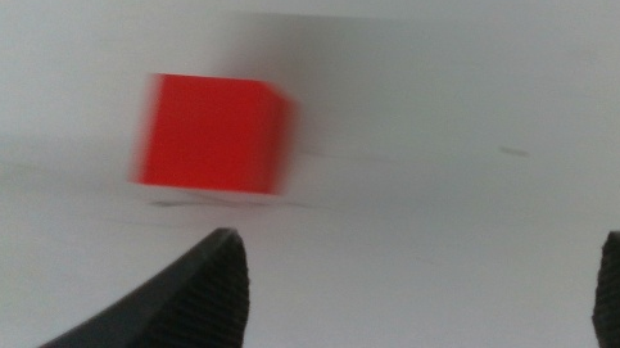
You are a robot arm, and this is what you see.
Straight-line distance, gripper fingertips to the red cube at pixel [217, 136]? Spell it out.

fourteen centimetres

